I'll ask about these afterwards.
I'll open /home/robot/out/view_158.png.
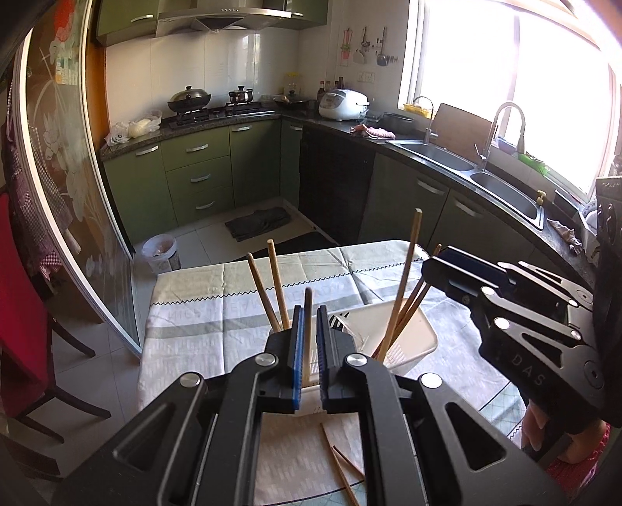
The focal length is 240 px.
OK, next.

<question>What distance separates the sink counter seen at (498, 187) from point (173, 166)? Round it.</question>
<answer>187 centimetres</answer>
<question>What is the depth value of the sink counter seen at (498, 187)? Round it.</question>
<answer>87 centimetres</answer>
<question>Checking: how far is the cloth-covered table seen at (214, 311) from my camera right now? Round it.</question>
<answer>38 centimetres</answer>
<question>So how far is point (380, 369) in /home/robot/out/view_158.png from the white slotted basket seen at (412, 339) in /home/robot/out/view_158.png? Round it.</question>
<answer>14 centimetres</answer>
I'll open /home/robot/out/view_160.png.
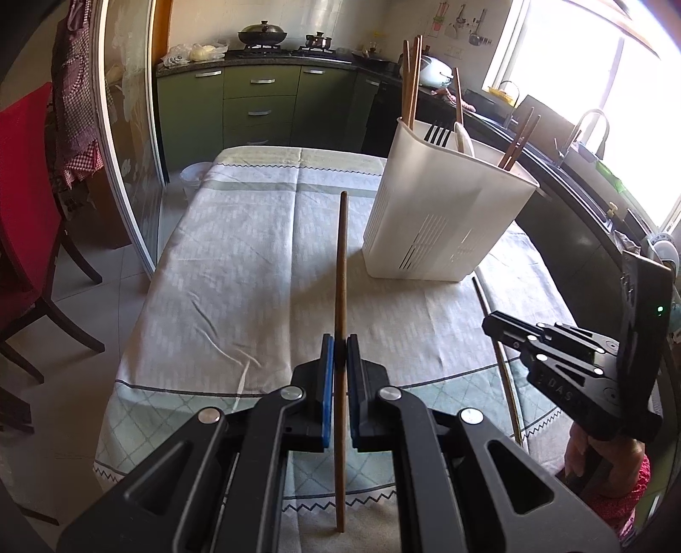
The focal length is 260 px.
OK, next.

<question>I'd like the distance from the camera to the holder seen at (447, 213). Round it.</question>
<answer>21 centimetres</answer>
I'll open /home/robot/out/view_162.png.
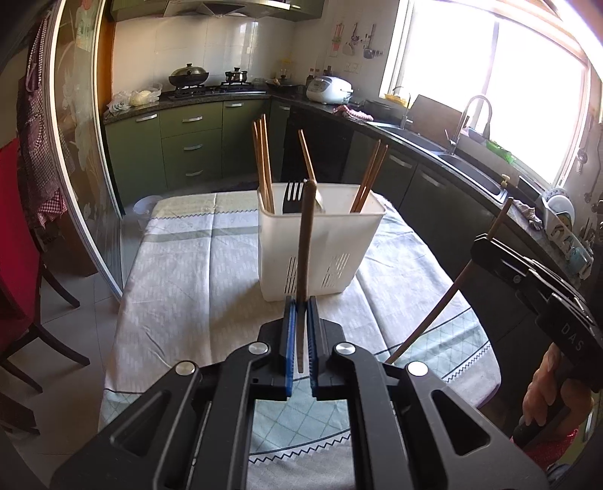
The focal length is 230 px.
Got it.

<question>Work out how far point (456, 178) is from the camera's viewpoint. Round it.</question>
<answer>73 centimetres</answer>
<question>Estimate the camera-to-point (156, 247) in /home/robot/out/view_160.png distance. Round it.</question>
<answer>100 centimetres</answer>
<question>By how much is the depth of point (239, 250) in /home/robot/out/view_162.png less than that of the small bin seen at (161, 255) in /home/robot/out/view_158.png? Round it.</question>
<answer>81 centimetres</answer>
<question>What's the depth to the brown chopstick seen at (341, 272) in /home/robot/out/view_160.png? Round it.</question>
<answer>14 centimetres</answer>
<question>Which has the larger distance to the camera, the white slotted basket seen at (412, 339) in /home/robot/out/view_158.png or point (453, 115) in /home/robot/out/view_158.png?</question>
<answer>Point (453, 115) in /home/robot/out/view_158.png</answer>
